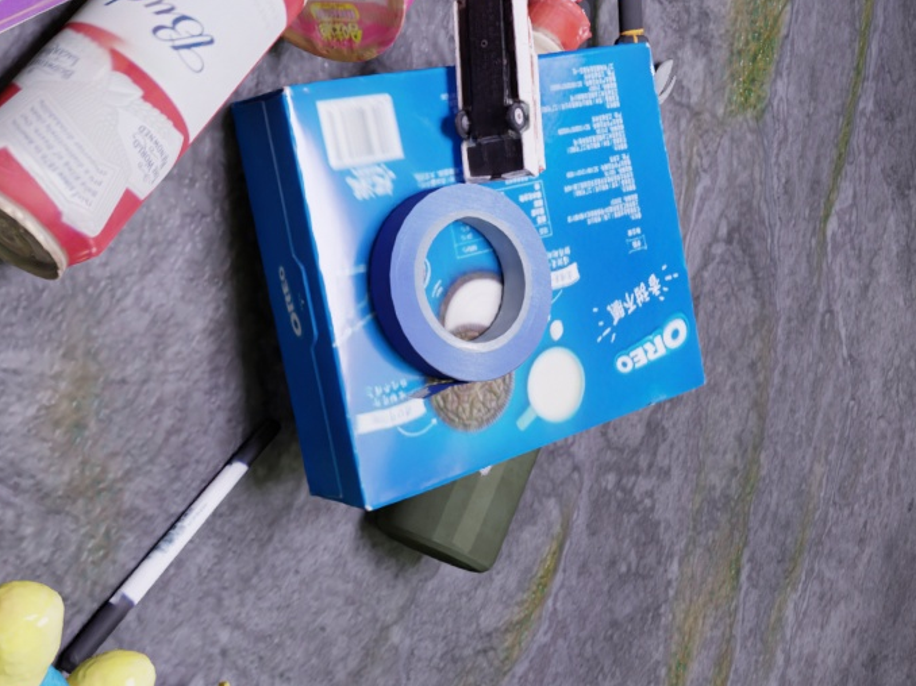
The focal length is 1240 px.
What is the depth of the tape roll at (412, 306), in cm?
57.7
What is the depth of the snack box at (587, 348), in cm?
63.5
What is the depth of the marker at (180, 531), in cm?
58.5
